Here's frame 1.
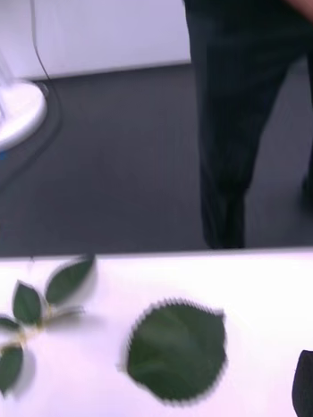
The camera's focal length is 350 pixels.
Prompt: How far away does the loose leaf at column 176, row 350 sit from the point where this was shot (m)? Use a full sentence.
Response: Seen from the camera, the loose leaf at column 176, row 350 lies at a depth of 0.33 m.

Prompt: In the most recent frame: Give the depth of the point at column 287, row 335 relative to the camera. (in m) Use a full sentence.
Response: From the lens, the point at column 287, row 335 is about 0.34 m away.

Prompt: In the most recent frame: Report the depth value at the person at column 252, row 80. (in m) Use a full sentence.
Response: The photo places the person at column 252, row 80 at a depth of 0.60 m.

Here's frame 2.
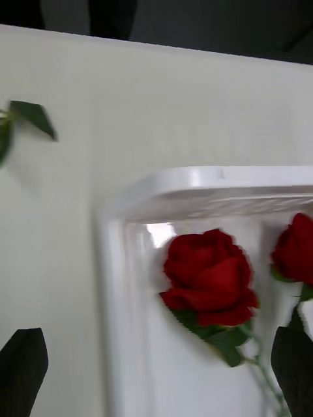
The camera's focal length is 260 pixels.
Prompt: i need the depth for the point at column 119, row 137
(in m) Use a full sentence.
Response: From the look of it, the point at column 119, row 137 is 0.27 m from the camera.

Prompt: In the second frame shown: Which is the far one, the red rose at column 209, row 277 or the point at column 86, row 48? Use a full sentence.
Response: Of the two, the red rose at column 209, row 277 and the point at column 86, row 48, the farther is the point at column 86, row 48.

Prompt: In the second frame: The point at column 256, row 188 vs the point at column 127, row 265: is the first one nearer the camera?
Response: Yes

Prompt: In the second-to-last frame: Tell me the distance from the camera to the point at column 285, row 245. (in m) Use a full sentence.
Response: From the lens, the point at column 285, row 245 is about 1.22 m away.

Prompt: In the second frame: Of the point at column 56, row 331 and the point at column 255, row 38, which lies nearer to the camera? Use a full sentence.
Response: Depth-wise, of the point at column 56, row 331 and the point at column 255, row 38, the nearer is the point at column 56, row 331.

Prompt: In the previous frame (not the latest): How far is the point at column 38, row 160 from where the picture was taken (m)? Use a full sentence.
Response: From the look of it, the point at column 38, row 160 is 1.61 m from the camera.

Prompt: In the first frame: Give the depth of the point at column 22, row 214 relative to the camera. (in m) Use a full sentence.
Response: The distance between the lens and the point at column 22, row 214 is 1.43 m.

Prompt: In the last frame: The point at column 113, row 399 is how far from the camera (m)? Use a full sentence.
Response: Seen from the camera, the point at column 113, row 399 lies at a depth of 0.24 m.

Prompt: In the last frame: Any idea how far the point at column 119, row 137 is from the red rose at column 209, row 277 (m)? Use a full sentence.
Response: The 3D distance between the point at column 119, row 137 and the red rose at column 209, row 277 comes to 0.17 m.

